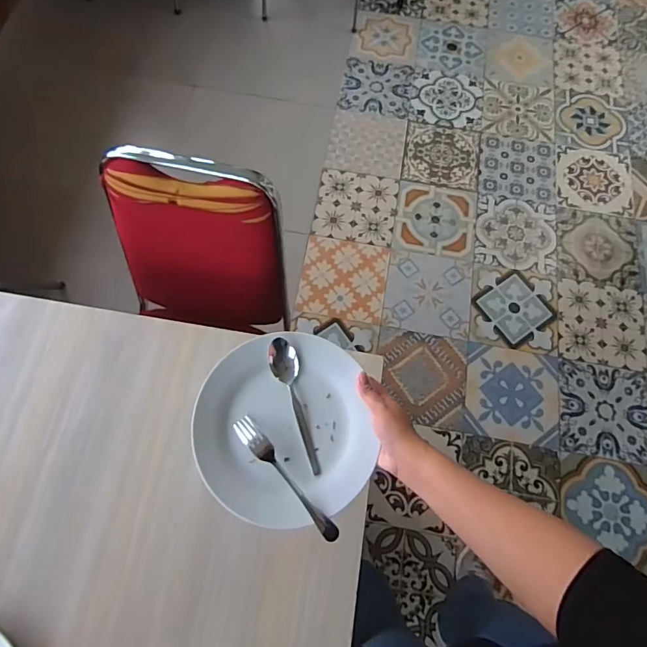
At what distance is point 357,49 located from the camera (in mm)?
1927

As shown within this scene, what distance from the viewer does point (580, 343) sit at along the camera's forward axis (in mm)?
1536

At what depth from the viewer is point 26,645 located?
0.610m

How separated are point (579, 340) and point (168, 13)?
7.304ft

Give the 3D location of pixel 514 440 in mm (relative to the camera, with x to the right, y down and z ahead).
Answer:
(597, 364, 1421)

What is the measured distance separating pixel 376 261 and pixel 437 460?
3.855ft

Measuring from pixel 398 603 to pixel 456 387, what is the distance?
640 mm

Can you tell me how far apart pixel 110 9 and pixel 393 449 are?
2305 mm

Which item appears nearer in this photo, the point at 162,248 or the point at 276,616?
the point at 276,616

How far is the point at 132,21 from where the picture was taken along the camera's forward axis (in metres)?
1.941

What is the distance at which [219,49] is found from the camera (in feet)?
6.387

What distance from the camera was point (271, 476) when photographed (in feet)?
1.787

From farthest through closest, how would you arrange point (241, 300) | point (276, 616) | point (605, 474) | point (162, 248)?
point (605, 474)
point (241, 300)
point (162, 248)
point (276, 616)

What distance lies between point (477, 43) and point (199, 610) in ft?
7.503

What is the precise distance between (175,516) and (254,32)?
80.34 inches

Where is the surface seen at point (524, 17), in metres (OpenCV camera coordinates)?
(0.943, -1.439, 2.030)

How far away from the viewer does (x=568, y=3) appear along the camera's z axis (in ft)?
6.847

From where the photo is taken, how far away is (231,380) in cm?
56.7

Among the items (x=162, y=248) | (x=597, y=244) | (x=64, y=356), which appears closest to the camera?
(x=64, y=356)

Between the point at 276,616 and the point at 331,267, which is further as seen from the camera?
the point at 331,267

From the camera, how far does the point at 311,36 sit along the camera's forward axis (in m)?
1.918

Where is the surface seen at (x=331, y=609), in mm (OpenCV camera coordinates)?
(11, 396, 640)

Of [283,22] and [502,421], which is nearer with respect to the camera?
[502,421]
